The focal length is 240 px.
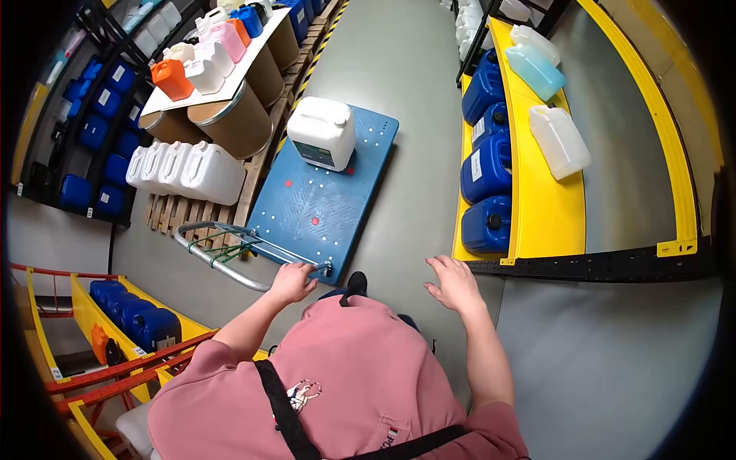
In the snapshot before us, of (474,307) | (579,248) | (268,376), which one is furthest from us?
(579,248)

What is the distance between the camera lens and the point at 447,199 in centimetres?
158.4

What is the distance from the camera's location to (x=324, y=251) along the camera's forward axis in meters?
1.289

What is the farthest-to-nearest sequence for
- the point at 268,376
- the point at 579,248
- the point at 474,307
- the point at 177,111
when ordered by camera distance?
the point at 177,111 > the point at 579,248 > the point at 474,307 > the point at 268,376

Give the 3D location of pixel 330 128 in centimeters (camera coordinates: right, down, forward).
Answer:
(-17.7, -42.3, 96.0)

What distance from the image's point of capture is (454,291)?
0.435 m

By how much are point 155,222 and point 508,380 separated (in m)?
2.353

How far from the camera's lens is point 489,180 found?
39.48 inches

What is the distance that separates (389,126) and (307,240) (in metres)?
0.871

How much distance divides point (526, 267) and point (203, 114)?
1.551 meters

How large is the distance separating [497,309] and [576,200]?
39.73 inches

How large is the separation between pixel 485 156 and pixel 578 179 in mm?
459

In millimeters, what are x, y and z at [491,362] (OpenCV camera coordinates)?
(220, 250, 337)

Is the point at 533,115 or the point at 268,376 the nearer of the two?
the point at 268,376

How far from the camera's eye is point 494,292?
141.9 centimetres

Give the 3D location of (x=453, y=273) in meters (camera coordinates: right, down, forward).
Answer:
(0.170, 0.099, 0.458)

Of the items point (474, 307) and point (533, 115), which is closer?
point (474, 307)

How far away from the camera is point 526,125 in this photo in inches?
28.15

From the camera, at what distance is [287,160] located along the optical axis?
1.373 meters

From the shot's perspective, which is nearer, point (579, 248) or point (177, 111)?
point (579, 248)

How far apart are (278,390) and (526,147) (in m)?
0.961

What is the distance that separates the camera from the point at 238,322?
38.2 cm

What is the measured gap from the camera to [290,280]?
20.80 inches
